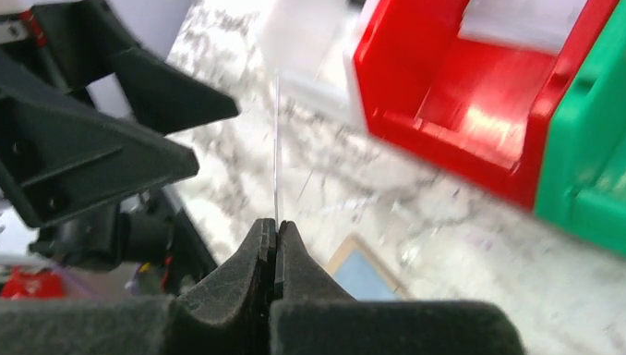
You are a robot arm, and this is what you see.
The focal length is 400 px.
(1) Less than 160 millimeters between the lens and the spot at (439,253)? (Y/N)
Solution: N
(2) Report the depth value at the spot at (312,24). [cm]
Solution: Estimated at 35.6 centimeters.
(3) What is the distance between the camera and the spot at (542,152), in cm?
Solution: It's 18.5 centimeters away.
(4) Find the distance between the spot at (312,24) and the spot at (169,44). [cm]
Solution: It's about 39.4 centimeters.
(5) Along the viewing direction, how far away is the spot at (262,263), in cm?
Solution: Somewhere near 9.9 centimeters.
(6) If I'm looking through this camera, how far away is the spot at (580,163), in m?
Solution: 0.182 meters or so.
